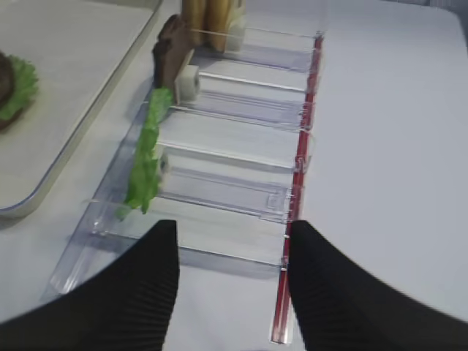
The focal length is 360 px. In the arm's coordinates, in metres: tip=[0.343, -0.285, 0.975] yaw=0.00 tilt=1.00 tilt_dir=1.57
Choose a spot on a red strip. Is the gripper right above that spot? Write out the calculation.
Red strip: at (280, 321)
Where the gripper would land: (233, 337)
Offset right in the image: about 0.036 m
Offset up in the image: about 0.012 m
Image right, in the arm's axes = (cos(yaw), sin(yaw)) = (cos(0.00), sin(0.00)) = (1.000, 0.000)
Image up, in the arm's axes = (-sin(yaw), cos(yaw)) = (0.000, 1.000)
Move = offset right * image right + offset up * image up = 0.036 * (1.000, 0.000) + 0.012 * (0.000, 1.000) = (0.036, 0.012) m
New position = tip + move = (0.343, -0.285) + (0.036, 0.012) = (0.379, -0.273) m
Length of the move = sqrt(0.036^2 + 0.012^2) = 0.038 m
Lined up (within 0.02 m)? 0.038 >= 0.02, so no
